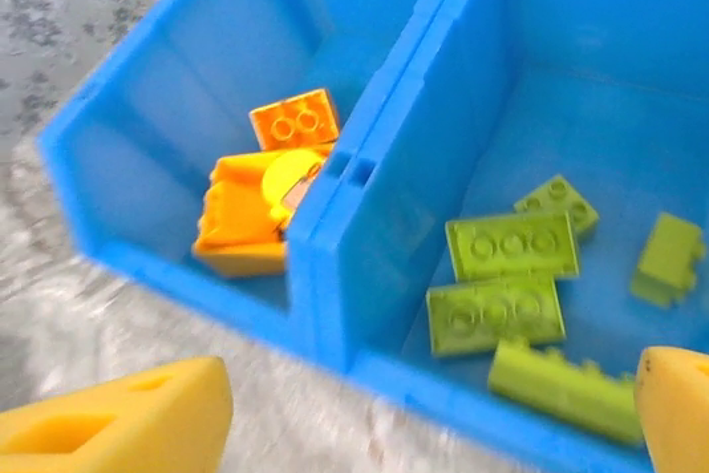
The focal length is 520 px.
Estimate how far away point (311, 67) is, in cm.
37.8
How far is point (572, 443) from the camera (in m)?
0.183
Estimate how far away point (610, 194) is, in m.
0.287
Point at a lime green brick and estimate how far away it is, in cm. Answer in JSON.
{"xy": [665, 275], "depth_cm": 23.2}
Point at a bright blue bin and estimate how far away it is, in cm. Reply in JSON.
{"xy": [641, 53], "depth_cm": 29.5}
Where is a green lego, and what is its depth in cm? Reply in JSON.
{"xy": [479, 312], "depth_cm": 25.1}
